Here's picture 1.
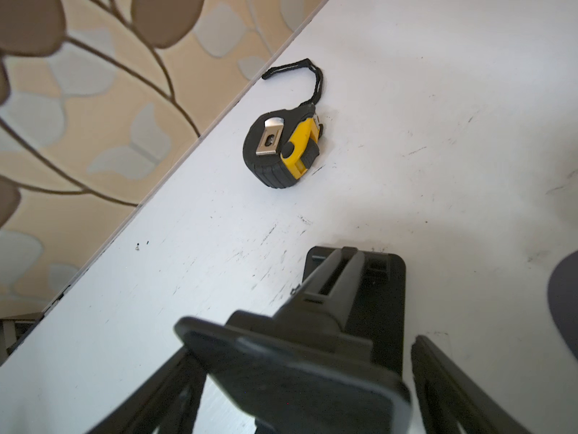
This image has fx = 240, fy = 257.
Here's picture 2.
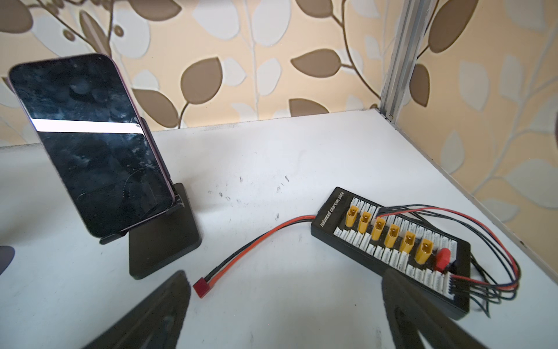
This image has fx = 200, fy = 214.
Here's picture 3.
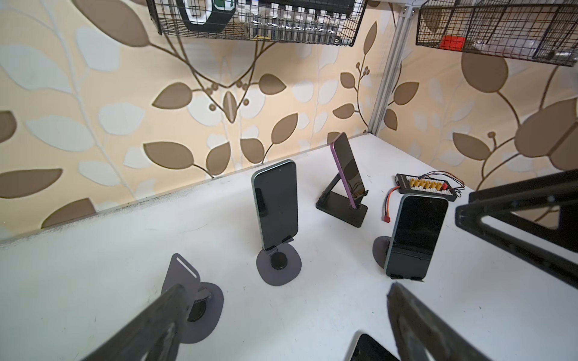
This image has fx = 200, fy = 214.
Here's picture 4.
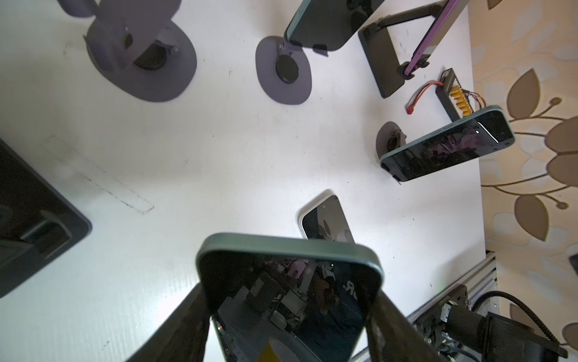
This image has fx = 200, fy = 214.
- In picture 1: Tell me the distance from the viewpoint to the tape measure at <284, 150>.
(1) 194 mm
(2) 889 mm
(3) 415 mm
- (1) 194 mm
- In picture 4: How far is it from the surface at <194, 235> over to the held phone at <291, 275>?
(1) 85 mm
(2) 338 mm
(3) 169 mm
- (3) 169 mm
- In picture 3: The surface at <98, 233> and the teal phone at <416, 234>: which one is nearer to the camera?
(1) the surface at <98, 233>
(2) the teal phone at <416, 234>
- (2) the teal phone at <416, 234>
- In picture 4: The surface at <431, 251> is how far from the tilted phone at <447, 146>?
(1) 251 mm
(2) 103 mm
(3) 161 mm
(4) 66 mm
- (1) 251 mm
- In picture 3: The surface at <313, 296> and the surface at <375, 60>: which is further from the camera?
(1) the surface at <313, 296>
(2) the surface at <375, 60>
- (2) the surface at <375, 60>
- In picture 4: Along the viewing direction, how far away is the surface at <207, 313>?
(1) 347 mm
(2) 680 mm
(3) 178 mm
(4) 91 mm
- (4) 91 mm
